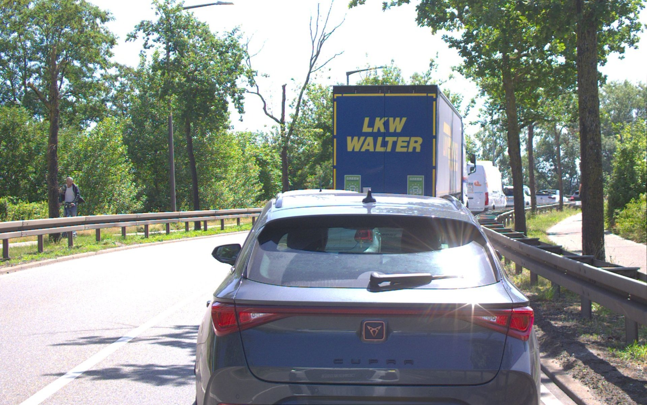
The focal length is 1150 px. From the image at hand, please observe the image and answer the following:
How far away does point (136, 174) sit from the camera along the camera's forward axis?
49056 mm

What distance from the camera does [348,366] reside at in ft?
16.0

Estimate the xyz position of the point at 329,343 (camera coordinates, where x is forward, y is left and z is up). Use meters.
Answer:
(4.97, -0.04, -0.62)

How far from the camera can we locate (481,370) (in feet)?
16.0

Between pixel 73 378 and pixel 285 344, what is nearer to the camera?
pixel 285 344

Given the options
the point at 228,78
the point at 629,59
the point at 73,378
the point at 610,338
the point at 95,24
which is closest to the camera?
the point at 73,378

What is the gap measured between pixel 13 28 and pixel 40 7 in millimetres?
1939

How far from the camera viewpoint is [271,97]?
49674 millimetres

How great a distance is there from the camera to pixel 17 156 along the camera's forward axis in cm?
5259

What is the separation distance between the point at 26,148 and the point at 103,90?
9.22 metres

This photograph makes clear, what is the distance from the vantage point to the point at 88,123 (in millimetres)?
59652

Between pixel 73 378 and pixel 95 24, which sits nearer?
pixel 73 378

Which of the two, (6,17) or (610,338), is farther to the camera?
(6,17)

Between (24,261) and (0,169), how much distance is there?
33217mm

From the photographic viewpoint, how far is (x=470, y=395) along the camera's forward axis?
4833 mm

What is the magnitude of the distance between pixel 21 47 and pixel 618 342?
56.7m

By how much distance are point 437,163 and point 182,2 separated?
47.7 ft

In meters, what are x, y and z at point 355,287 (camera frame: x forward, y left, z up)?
(5.00, -0.15, -0.38)

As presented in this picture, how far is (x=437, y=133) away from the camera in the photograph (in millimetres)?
27944

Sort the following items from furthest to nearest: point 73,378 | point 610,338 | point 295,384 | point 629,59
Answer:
1. point 629,59
2. point 610,338
3. point 73,378
4. point 295,384

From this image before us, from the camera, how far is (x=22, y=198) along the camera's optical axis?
47846 mm

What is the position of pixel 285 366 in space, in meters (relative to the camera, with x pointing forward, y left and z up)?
(4.93, 0.15, -0.71)

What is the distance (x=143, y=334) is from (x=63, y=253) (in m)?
12.0
